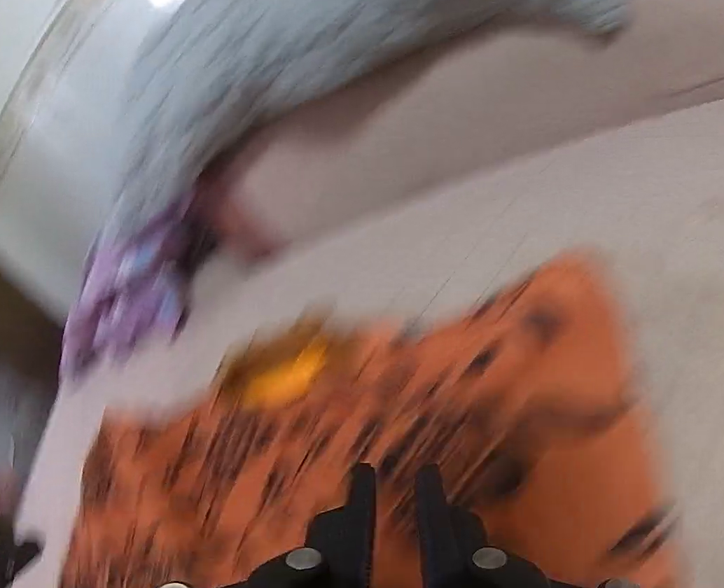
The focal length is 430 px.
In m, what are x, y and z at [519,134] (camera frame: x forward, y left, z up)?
(0.381, -0.148, 0.160)

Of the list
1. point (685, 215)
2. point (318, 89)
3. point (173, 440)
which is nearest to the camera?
point (685, 215)

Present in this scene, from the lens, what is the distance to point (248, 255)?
21.58 inches

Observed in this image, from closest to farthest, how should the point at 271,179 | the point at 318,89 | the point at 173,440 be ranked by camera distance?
the point at 173,440, the point at 318,89, the point at 271,179

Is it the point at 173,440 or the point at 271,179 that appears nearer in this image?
the point at 173,440

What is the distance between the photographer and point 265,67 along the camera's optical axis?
0.35 m

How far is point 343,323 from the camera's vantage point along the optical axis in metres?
0.35

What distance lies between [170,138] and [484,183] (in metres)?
0.33

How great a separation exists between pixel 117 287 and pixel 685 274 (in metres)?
0.59

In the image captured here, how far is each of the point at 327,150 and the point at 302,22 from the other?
0.15m

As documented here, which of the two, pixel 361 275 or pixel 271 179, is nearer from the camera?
pixel 361 275

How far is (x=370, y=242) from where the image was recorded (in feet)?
1.38

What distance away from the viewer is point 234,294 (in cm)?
51.6

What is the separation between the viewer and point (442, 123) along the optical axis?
394 mm

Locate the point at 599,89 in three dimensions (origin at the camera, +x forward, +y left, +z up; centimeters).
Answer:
(33.1, -21.7, 20.4)

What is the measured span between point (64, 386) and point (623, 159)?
38.57 inches

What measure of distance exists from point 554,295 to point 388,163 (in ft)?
0.93

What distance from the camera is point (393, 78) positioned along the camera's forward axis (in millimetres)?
376

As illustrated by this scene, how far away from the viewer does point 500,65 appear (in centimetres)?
34.5

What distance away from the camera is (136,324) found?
0.52m

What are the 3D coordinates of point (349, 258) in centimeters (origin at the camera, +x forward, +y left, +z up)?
(42.4, 1.3, 3.5)

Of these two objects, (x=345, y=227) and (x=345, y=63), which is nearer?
(x=345, y=63)

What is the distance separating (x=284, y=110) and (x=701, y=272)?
1.308 feet
